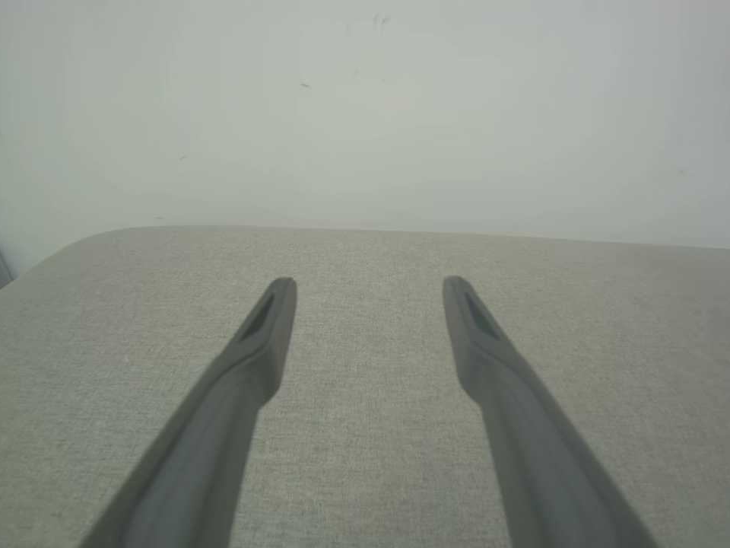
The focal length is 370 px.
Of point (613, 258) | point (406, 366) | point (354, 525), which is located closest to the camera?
point (354, 525)

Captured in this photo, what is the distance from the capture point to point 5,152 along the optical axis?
0.64 m

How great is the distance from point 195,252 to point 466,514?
14.86 inches

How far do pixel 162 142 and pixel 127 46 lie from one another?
0.14m

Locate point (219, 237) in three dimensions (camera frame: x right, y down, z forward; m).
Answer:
(-0.185, -0.048, 0.485)

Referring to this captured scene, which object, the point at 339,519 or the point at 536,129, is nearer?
the point at 339,519

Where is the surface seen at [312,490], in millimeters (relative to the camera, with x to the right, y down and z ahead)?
(-29, 119, 210)

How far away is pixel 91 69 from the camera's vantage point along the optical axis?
561mm

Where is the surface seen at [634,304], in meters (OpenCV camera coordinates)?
(0.267, 0.031, 0.355)

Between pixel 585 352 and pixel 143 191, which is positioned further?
pixel 143 191

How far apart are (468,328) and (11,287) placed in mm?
499

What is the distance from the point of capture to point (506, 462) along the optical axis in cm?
6.5

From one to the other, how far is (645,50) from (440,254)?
18.26 inches

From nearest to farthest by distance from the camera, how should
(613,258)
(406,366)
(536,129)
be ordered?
(406,366)
(613,258)
(536,129)

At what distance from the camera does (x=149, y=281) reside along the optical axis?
0.38 metres

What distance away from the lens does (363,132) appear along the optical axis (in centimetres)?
59.6

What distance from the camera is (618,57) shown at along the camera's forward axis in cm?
52.6

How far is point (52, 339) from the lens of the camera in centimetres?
30.9

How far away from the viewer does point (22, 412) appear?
0.25 metres

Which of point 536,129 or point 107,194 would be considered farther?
point 107,194

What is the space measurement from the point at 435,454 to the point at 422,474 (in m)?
0.01

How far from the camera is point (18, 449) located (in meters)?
0.23

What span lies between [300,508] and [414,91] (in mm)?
552
